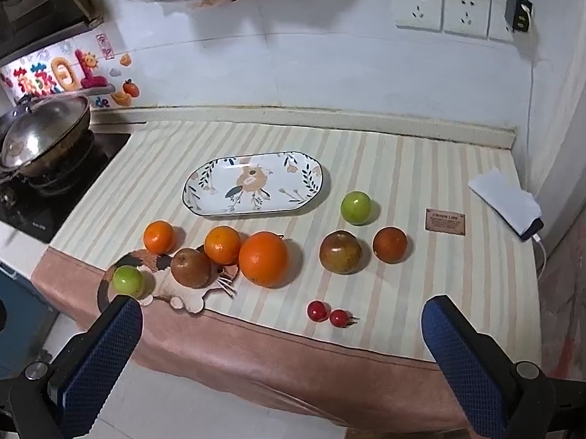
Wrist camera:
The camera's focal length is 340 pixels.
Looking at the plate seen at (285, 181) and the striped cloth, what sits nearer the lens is the striped cloth.
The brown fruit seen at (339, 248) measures 62 millimetres across.
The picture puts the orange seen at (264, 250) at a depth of 488 millimetres.
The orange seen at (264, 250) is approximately 74 millimetres in width.
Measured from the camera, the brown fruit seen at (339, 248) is 483 millimetres away.
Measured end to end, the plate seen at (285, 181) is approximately 277 millimetres.
